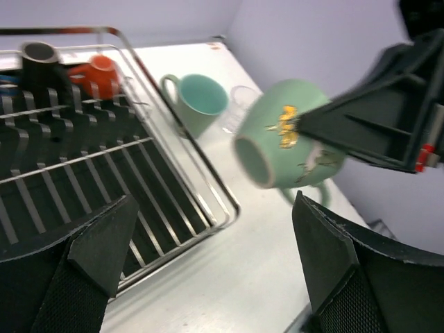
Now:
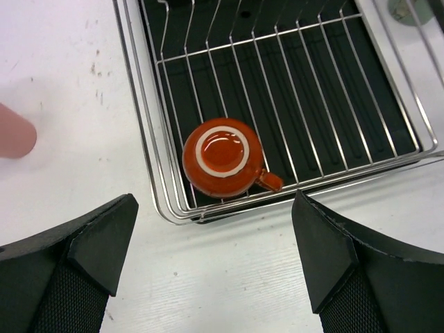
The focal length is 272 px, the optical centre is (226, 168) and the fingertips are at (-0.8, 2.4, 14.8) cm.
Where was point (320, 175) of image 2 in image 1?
[141, 266]
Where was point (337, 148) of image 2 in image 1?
[152, 240]
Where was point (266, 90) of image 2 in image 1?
[81, 202]
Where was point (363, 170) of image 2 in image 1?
[173, 253]
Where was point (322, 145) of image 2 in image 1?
[142, 241]
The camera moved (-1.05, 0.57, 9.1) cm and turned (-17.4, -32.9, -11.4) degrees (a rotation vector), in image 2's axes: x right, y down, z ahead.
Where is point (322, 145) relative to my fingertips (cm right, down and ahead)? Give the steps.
Match in image 1: (142, 241)
Lens distortion: small, but the shift is too small to rely on once the turn is undone
Depth by eye ≈ 34.5 cm
Right of the camera = (x − centre x) × depth / focal length = (322 − 226) × 34.5 / 272 = 12.2 cm
Down from the camera = (y − centre y) × depth / focal length = (145 − 168) × 34.5 / 272 = -2.9 cm
From the fingertips = (right, down, depth) − fingertips = (12.2, -2.9, 34.5) − (-0.8, 2.4, 14.8) = (13.0, -5.3, 19.7) cm
Between the fingers? no
